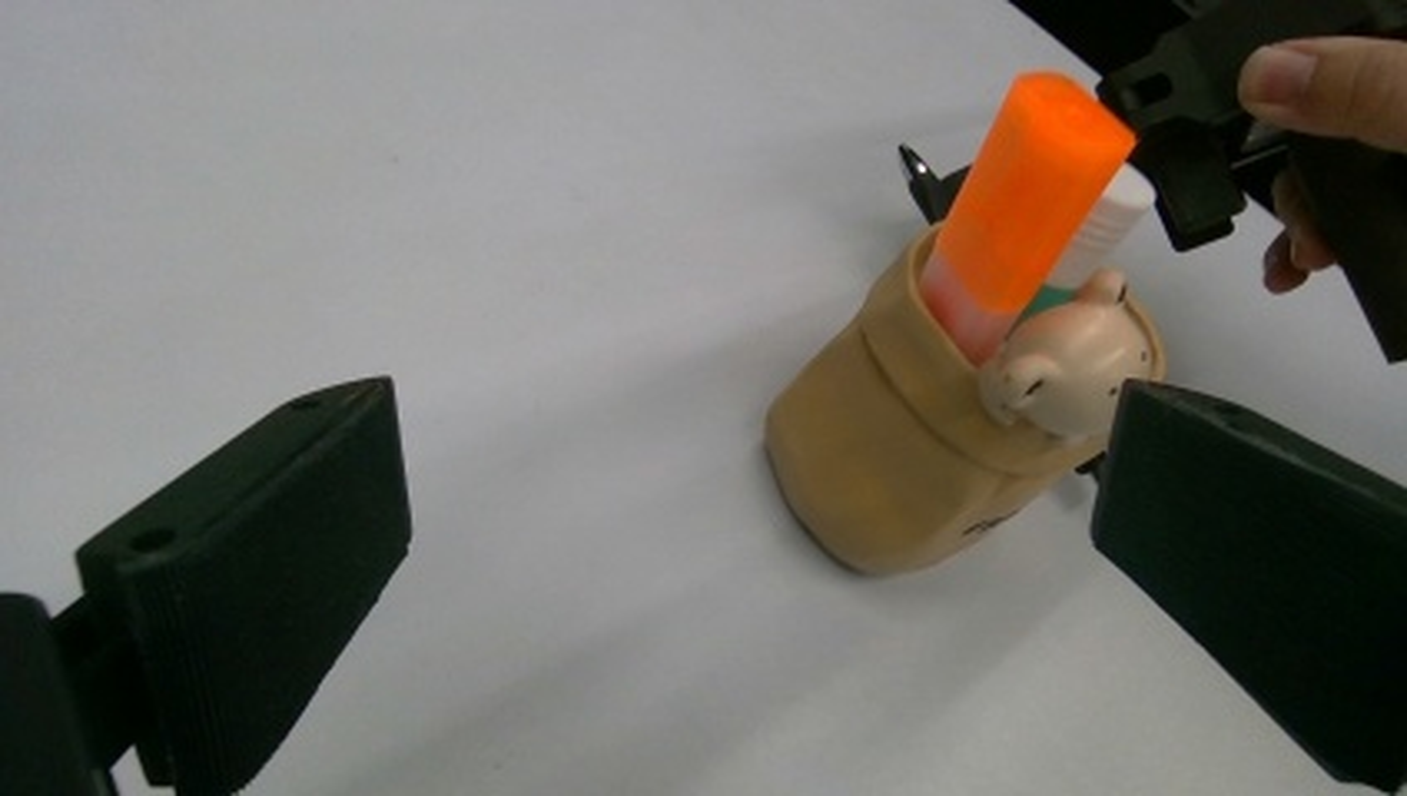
width of the orange highlighter ... 22 mm.
the pen holder vs the orange highlighter nearer ... The orange highlighter.
the orange highlighter long side ... 51 mm.
